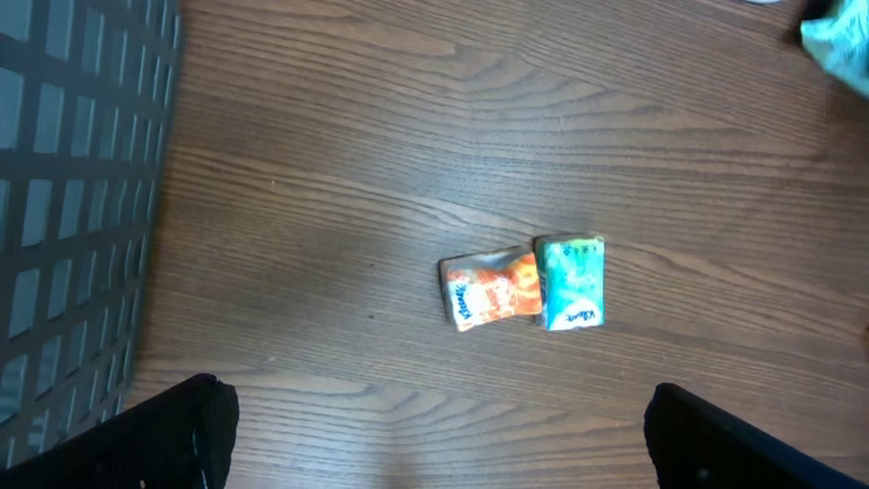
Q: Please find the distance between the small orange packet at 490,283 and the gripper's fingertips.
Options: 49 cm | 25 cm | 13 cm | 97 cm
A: 25 cm
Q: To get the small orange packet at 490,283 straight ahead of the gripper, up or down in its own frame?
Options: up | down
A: down
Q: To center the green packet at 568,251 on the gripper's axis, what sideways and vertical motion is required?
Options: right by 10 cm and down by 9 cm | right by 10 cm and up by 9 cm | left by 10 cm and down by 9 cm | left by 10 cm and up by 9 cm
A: right by 10 cm and down by 9 cm
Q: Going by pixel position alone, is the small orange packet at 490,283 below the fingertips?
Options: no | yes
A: no
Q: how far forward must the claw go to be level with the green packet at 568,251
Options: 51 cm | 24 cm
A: 24 cm
